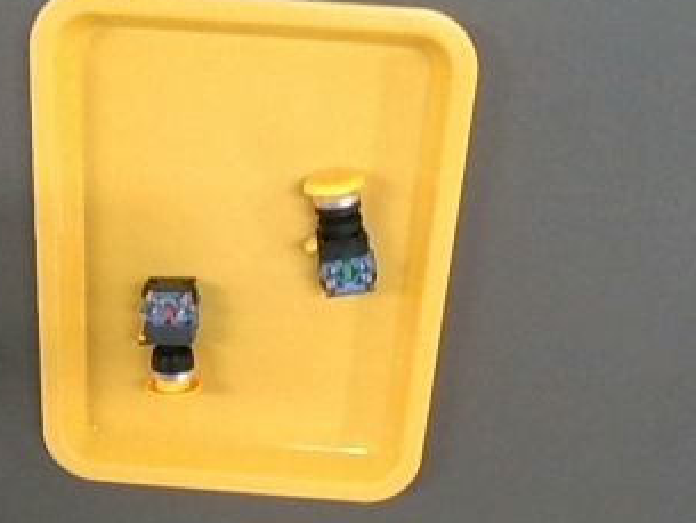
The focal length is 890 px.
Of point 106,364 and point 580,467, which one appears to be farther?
point 580,467

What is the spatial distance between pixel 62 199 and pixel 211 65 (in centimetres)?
12.6

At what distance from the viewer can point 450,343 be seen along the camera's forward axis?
61.9 centimetres

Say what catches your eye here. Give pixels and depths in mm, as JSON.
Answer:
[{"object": "yellow tray", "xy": [240, 83], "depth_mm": 555}]

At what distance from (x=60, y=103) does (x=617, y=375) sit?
16.30 inches

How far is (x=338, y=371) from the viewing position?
2.036 feet

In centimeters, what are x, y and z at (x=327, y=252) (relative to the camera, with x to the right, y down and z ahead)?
(-1.4, -0.5, 55.5)

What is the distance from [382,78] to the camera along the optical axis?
1.835 feet

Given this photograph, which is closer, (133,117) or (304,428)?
(133,117)

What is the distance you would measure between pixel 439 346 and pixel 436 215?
0.337 feet

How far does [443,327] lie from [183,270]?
0.596ft

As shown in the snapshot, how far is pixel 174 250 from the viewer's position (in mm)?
586

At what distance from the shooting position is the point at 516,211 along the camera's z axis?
592 millimetres

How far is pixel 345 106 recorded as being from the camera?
1.848ft

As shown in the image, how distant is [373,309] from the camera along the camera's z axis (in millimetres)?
607

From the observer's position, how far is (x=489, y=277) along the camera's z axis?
0.605m

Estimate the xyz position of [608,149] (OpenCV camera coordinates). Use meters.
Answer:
(0.161, -0.069, 0.581)
